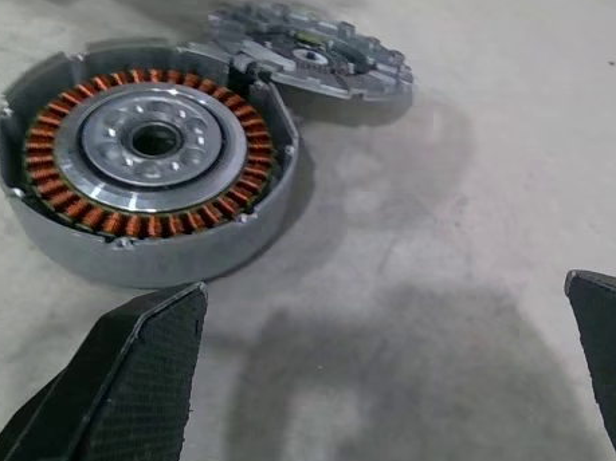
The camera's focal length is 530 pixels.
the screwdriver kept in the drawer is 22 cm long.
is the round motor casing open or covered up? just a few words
open, with the inside showing
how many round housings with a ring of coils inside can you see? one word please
one
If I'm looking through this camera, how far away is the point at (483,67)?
~283mm
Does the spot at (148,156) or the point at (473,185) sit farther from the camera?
the point at (473,185)
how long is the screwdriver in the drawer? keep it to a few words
22 cm long
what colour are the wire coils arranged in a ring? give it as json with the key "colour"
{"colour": "orange"}
